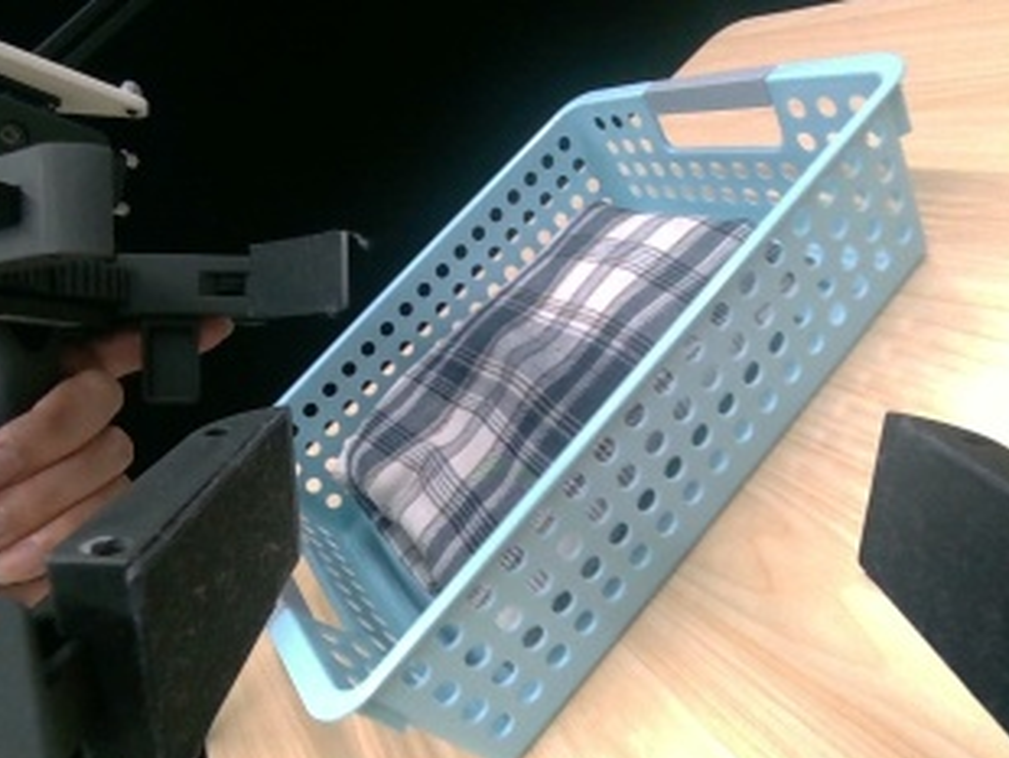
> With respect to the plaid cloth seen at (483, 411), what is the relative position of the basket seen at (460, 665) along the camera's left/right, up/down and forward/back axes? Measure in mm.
left 4 mm, down 77 mm, back 91 mm
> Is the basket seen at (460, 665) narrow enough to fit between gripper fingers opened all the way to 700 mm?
yes
